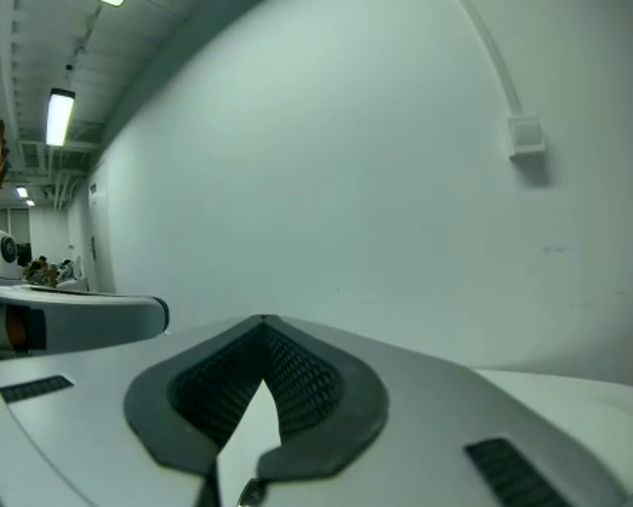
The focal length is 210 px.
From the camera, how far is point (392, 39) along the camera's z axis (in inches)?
17.90

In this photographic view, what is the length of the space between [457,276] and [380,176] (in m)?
0.33

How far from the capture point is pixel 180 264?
1.02 meters

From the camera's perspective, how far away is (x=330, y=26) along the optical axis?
502 mm

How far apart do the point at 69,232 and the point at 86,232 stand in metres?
2.08

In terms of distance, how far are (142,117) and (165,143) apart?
533mm

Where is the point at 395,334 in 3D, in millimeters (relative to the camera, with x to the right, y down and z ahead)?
(231, 238, 631)

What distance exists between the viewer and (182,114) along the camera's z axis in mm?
856

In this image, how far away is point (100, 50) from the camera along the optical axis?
1.991 feet

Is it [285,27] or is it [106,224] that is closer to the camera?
[285,27]

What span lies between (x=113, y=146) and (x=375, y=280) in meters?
2.52

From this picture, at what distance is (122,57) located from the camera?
0.78 metres

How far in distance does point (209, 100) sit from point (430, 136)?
944 millimetres

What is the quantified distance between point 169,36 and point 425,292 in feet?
6.75

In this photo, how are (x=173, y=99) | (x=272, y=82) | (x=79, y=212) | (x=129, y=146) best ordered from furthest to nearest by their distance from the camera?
(x=79, y=212), (x=129, y=146), (x=173, y=99), (x=272, y=82)

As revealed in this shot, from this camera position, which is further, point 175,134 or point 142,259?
point 142,259

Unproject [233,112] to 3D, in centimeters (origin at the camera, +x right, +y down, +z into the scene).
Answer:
(-32.8, -58.7, 72.3)

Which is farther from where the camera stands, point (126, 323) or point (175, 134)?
point (175, 134)

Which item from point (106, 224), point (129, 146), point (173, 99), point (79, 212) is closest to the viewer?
point (173, 99)

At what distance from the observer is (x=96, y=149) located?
1631 millimetres

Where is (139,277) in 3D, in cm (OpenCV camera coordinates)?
(-132.2, 24.4, 131.1)

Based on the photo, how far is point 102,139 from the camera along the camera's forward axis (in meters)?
1.53

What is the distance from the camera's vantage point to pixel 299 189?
67.3cm
